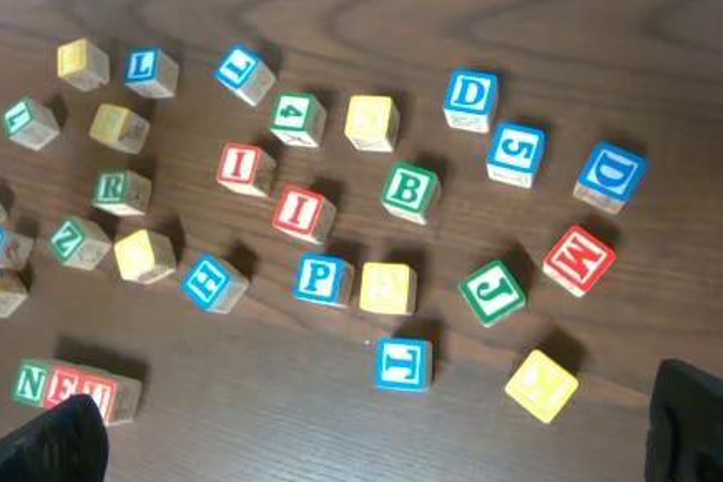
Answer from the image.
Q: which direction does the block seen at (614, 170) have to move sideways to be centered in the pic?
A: left
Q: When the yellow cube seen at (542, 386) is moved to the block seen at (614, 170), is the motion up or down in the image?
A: up
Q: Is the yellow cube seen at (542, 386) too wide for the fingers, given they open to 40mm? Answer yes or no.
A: No.
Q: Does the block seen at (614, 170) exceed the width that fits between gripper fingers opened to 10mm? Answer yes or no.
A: Yes.
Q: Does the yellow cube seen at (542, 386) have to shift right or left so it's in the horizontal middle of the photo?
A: left
